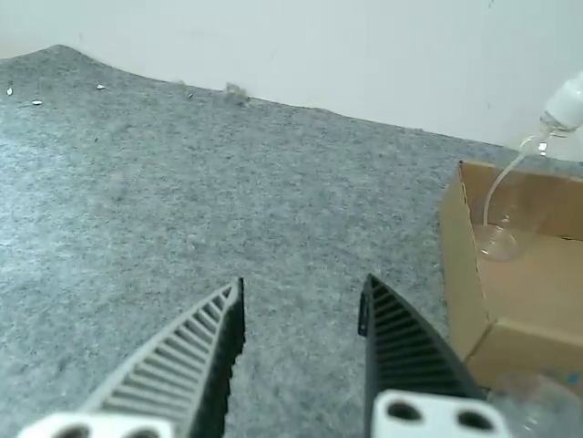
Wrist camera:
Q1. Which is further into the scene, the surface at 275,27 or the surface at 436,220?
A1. surface at 275,27

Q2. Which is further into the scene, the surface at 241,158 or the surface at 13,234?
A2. surface at 241,158

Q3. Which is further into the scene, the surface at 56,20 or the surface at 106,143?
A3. surface at 56,20

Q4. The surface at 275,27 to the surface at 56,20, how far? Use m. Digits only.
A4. 0.28

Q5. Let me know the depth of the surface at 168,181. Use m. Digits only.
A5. 0.35

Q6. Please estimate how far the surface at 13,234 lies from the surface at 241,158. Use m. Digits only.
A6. 0.19

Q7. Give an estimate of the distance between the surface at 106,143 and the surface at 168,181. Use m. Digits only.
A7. 0.09

